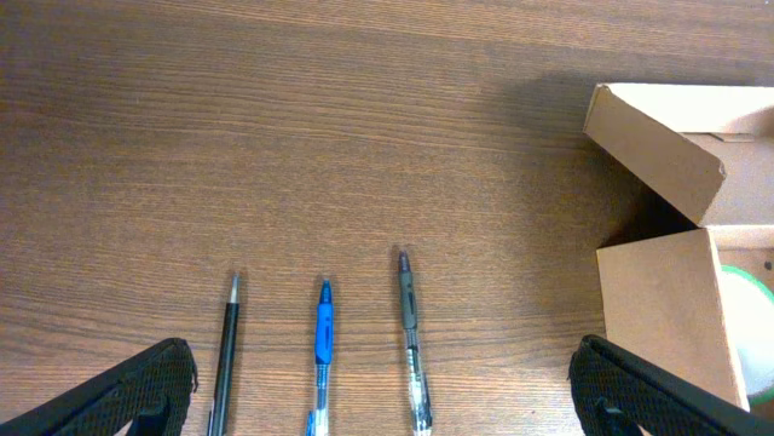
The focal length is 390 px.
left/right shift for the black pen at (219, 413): left: 113 millimeters
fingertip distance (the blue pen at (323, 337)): 190 millimeters
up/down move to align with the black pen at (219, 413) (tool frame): down: 160 millimeters
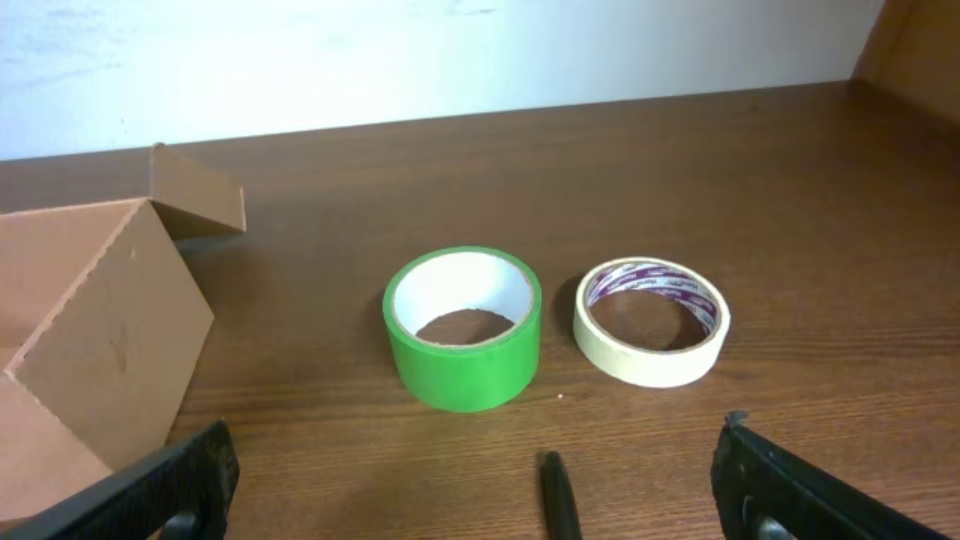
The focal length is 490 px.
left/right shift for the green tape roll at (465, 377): left: 6 millimeters
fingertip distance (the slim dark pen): 165 millimeters
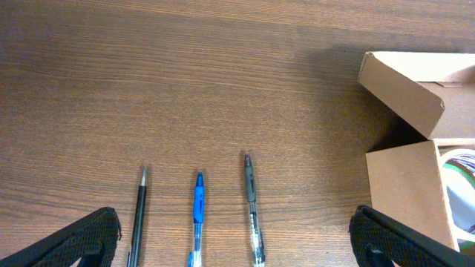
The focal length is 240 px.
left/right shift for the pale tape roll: right: 251 millimeters
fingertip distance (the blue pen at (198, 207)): 190 millimeters
